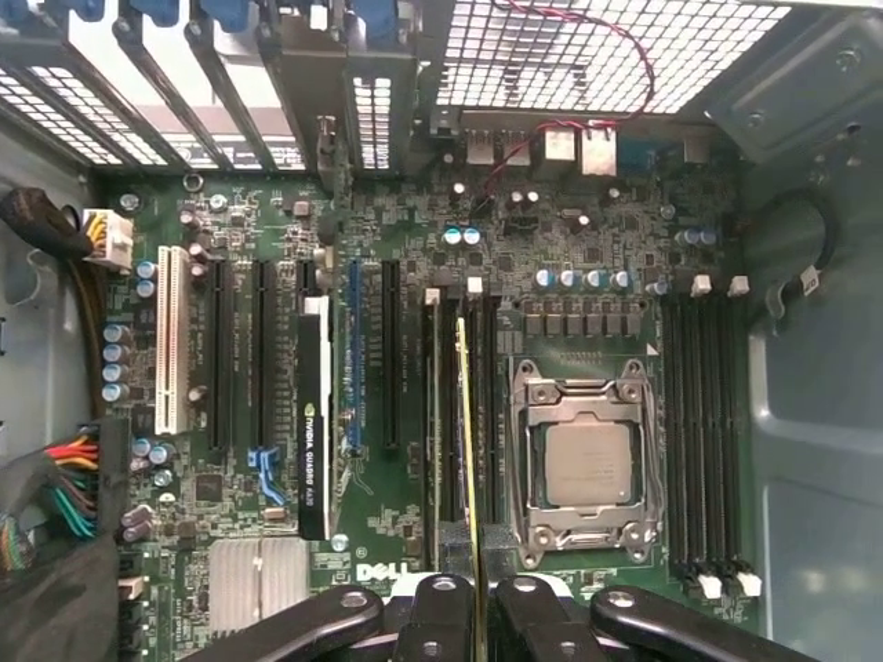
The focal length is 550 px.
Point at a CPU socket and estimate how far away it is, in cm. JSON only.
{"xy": [584, 482], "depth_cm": 26.7}
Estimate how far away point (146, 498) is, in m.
0.254
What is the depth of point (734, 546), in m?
0.275
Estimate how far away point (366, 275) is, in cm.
27.0
